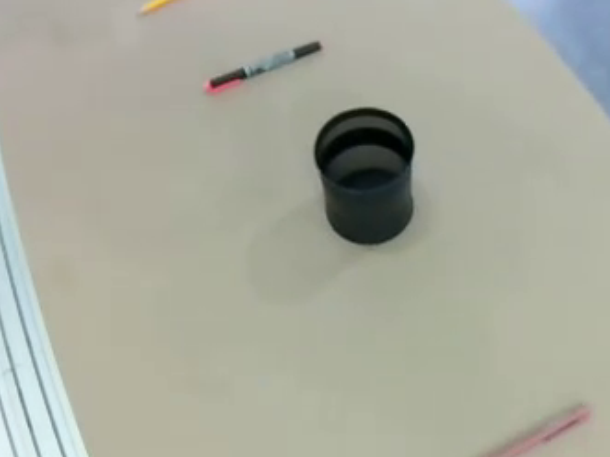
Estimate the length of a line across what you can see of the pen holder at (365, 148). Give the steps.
Real span ≈ 11.9 cm
Edges: (363, 109), (363, 244)
Span in the image = 244 - 109 = 135 px
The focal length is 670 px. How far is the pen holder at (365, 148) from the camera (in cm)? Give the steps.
Depth = focal length * real span / span in the image = 670 * 11.9 / 135 = 59.1 cm
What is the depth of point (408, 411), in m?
0.55
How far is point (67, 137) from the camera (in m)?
0.69
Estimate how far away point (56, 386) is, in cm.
72.6
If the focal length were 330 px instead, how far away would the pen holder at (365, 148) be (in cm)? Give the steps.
Depth = focal length * real span / span in the image = 330 * 11.9 / 135 = 29.1 cm
